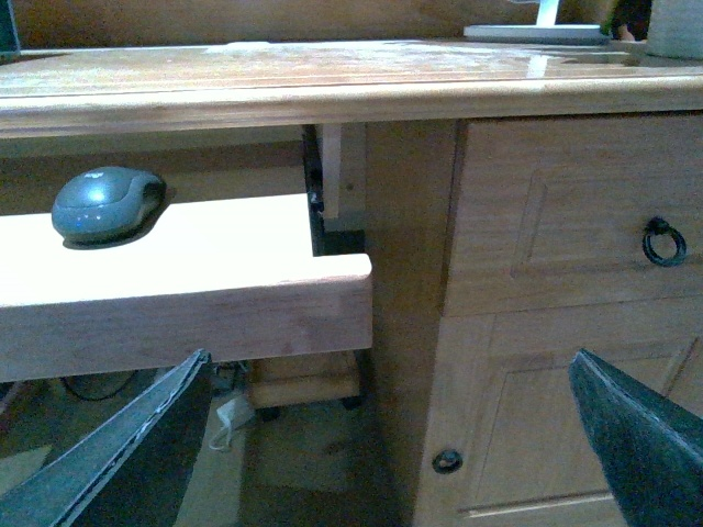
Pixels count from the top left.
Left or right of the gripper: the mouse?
Left
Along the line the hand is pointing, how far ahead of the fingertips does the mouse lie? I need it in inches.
6.7 inches
